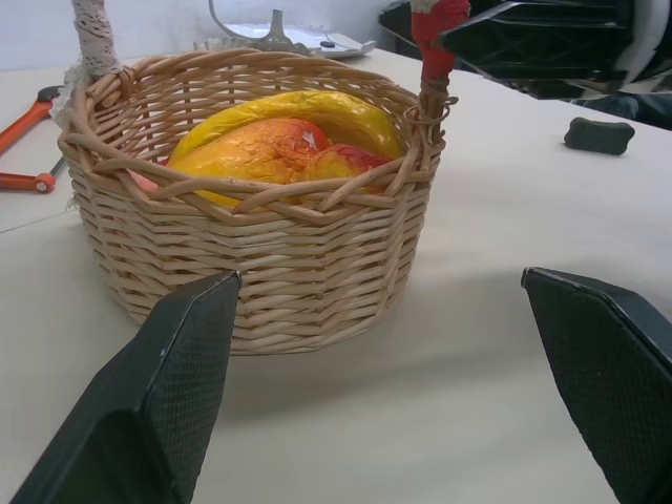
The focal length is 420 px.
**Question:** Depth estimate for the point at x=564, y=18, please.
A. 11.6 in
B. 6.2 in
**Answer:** B

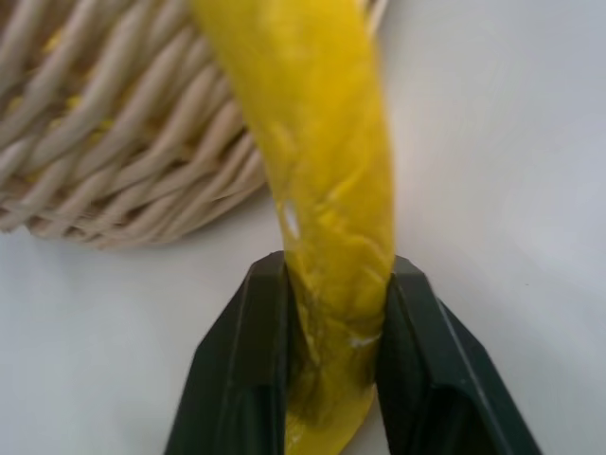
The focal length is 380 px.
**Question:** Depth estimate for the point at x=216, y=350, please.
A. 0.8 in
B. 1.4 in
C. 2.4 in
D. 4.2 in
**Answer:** C

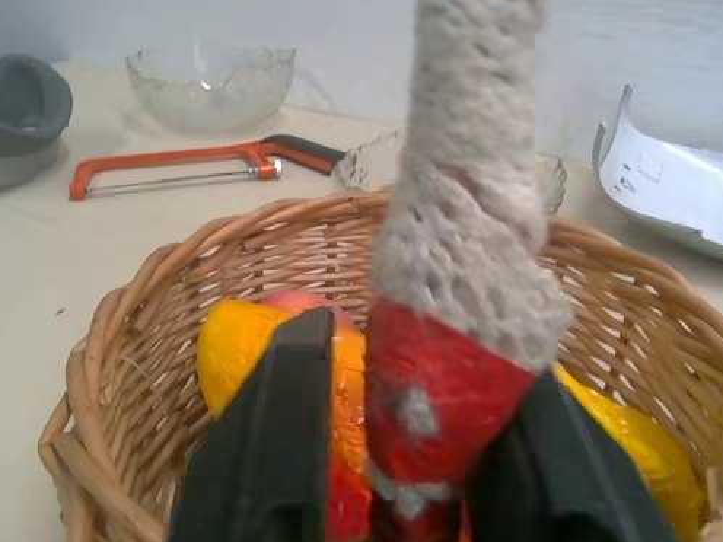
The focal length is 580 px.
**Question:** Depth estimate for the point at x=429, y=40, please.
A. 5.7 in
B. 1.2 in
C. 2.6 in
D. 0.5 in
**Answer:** C

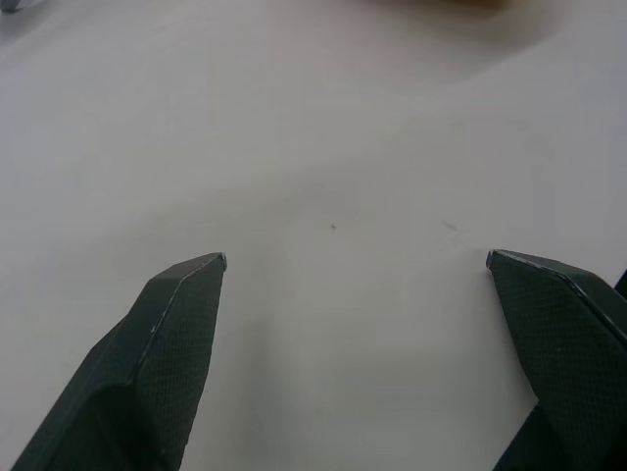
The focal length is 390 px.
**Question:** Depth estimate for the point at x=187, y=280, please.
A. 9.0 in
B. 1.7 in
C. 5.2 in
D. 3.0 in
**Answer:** D

